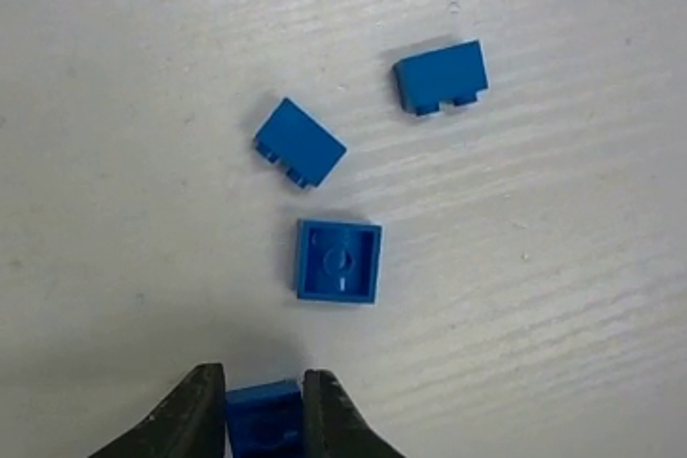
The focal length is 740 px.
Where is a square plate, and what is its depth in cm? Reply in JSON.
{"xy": [339, 256], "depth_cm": 14.9}
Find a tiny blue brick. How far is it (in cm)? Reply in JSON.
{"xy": [265, 422], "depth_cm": 15.0}
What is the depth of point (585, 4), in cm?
15.1
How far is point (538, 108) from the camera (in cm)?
15.3
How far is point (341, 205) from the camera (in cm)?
15.3
